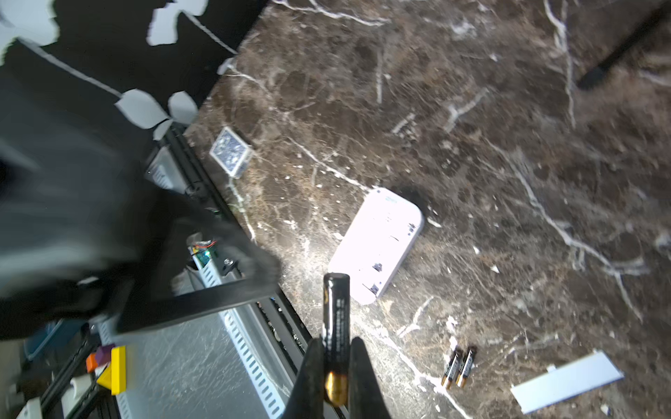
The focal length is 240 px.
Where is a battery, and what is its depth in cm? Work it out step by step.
Pixel: (335, 311)
Opposite edges: (322, 339), (350, 339)
Span in the image = 350 - 322 = 28 px
True span: about 1.0 cm
Distance from the camera = focal length * true span / span in the image = 240 * 1.0 / 28 = 8.6 cm
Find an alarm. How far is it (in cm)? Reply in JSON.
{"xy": [377, 243], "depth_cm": 30.2}
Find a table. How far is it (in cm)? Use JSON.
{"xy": [472, 127], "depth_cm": 31.6}
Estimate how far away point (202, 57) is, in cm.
55.3
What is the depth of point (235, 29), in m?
0.555
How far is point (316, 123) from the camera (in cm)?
42.1
